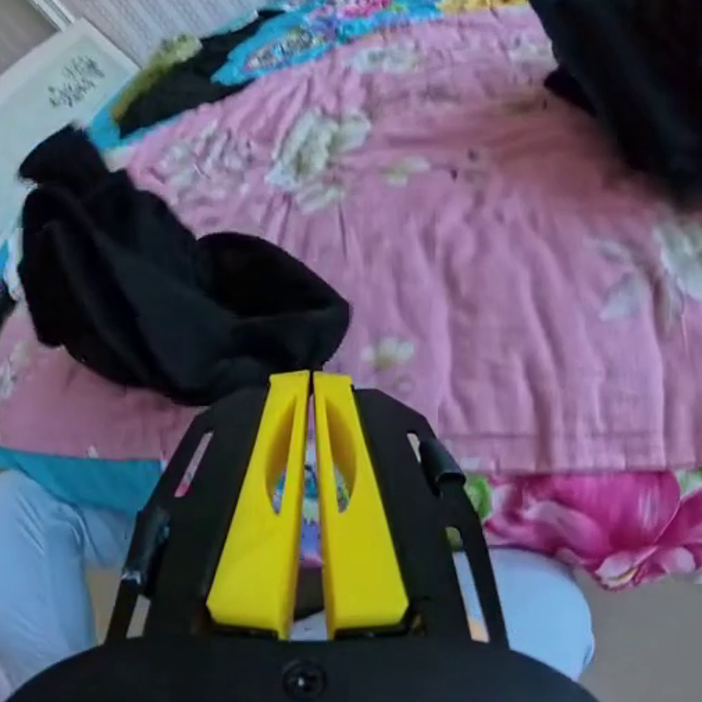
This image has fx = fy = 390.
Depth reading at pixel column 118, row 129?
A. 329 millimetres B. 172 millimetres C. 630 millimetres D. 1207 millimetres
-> D.
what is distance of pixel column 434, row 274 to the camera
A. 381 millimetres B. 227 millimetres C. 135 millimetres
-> A.
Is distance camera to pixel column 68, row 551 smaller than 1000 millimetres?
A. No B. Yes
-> B.
